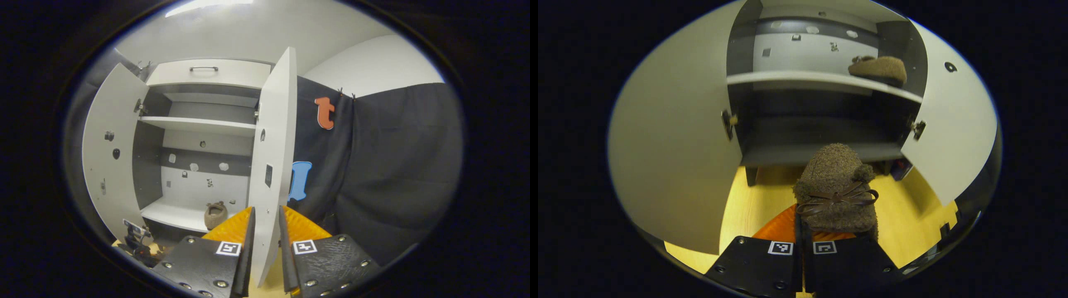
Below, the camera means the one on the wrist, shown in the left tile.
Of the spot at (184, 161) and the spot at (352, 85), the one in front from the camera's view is the spot at (184, 161).
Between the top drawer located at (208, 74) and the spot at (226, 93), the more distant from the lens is the spot at (226, 93).
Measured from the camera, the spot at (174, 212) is 45.8 cm away.
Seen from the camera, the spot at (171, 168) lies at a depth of 59.7 cm.
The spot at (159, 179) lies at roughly 55.4 cm from the camera.
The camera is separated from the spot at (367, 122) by 78.6 cm.
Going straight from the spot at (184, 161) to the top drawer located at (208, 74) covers 50.9 cm.
